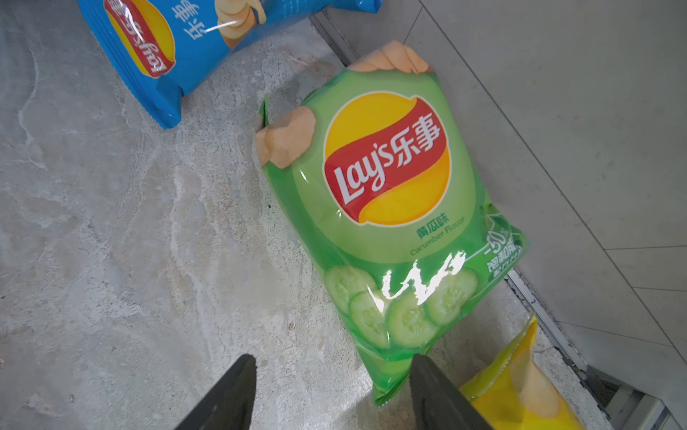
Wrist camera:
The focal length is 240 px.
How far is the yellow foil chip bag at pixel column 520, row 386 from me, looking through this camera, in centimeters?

16.1cm

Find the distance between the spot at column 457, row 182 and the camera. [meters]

0.147m

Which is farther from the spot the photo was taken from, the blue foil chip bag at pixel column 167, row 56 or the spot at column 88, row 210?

the spot at column 88, row 210

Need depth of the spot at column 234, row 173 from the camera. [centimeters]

20.3cm

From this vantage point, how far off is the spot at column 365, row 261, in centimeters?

14.5cm

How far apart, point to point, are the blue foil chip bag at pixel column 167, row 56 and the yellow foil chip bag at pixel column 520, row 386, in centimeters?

30.9cm

